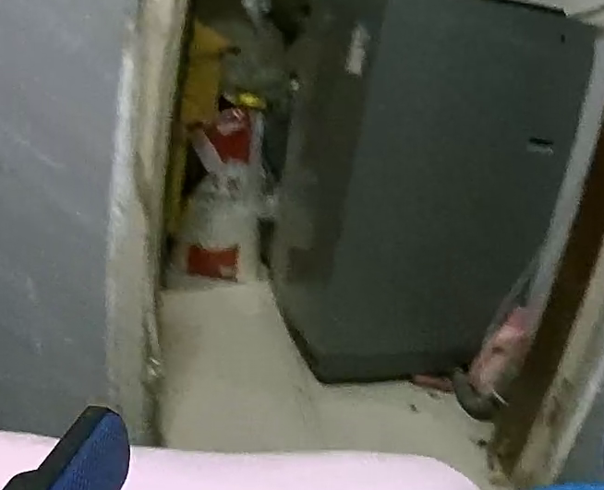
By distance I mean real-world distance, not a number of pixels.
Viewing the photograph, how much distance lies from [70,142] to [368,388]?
0.90 metres

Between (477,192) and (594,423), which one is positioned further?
(477,192)

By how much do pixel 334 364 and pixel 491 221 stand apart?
17.94 inches

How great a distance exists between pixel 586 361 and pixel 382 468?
678 mm

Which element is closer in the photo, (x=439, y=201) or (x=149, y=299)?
(x=149, y=299)

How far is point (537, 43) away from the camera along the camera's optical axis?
101.1 cm

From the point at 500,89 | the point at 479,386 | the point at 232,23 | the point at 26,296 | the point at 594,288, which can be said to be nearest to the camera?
the point at 26,296

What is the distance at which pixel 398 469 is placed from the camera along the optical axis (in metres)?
0.33

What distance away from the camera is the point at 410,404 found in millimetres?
1207

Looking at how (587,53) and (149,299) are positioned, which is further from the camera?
(587,53)

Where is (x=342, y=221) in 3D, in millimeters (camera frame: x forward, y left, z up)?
(1074, -76, 44)

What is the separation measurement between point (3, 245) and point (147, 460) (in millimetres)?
415

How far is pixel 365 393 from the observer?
1.23 meters

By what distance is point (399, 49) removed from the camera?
3.125 feet

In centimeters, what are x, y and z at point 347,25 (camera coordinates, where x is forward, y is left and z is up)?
(108.9, -8.6, 44.6)

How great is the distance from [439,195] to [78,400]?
0.75 m

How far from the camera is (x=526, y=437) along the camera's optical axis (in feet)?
3.15

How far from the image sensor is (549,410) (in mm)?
913

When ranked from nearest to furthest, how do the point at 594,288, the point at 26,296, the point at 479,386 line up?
the point at 26,296 → the point at 594,288 → the point at 479,386

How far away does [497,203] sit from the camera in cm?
112.5

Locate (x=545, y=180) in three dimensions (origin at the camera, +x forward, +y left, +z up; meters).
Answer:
(1.136, -0.521, 0.141)

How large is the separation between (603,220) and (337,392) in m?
0.68

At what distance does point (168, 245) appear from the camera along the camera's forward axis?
1.61 metres
